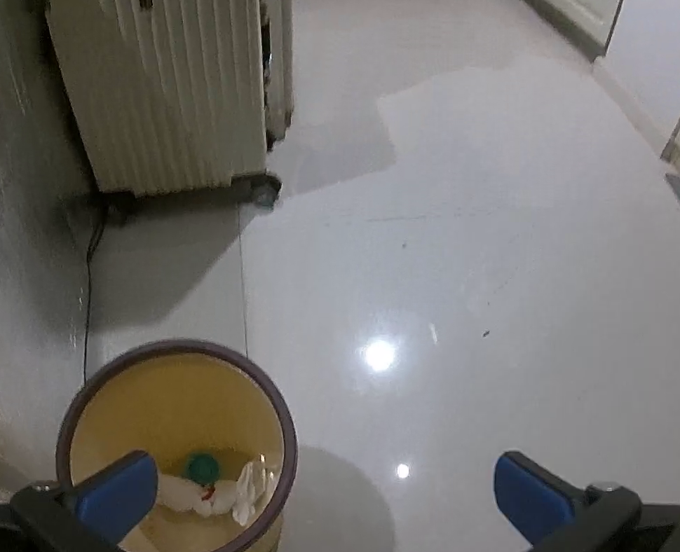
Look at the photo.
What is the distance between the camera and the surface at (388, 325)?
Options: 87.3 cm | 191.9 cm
87.3 cm
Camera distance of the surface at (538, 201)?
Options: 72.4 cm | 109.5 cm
109.5 cm
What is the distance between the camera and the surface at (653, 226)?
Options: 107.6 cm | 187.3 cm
107.6 cm
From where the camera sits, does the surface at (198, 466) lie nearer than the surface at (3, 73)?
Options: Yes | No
No
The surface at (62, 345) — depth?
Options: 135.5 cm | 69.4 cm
69.4 cm
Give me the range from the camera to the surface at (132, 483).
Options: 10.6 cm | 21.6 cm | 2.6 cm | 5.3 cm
10.6 cm
